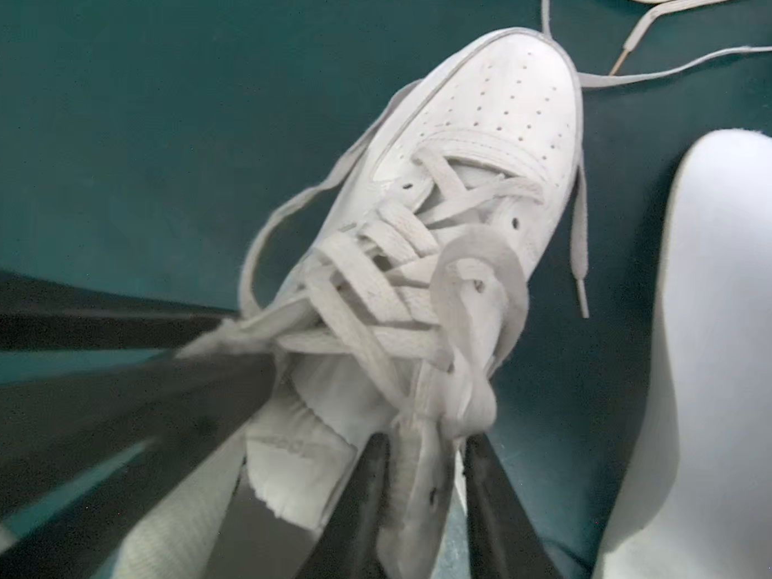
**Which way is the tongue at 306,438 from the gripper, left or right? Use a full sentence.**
The lateral correction needed for the tongue at 306,438 is to the left.

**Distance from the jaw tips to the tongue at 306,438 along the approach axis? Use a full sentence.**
The fingertips would draw even with the tongue at 306,438 after a forward move of 0.4in.

